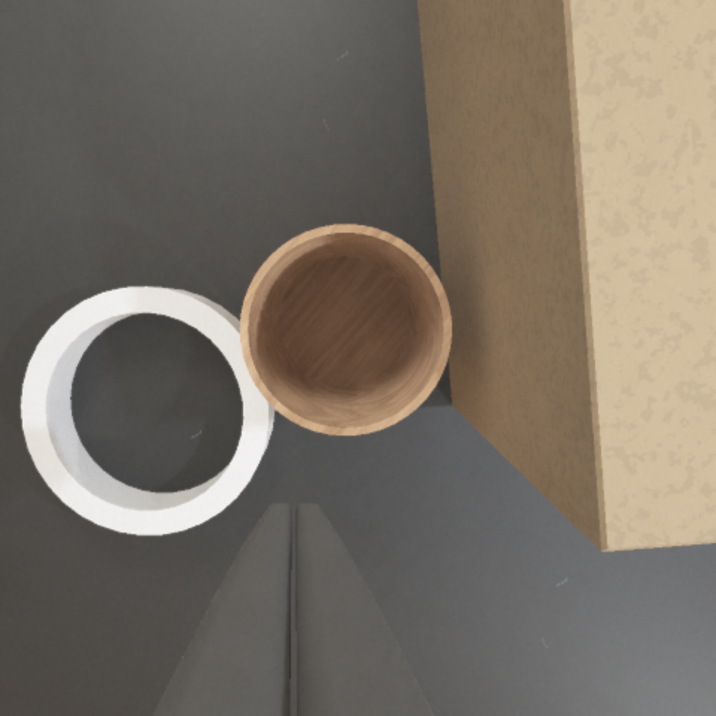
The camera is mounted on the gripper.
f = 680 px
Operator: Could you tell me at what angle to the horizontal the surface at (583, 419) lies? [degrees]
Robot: 90
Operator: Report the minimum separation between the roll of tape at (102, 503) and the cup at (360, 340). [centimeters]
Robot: 0.6
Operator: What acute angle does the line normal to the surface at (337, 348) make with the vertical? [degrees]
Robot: 0
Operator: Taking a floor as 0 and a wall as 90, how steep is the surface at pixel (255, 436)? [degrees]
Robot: 0
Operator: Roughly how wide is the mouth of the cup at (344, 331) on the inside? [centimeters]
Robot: 5.6
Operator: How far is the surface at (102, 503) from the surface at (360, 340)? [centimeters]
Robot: 11.8
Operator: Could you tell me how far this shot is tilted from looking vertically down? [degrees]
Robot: 5
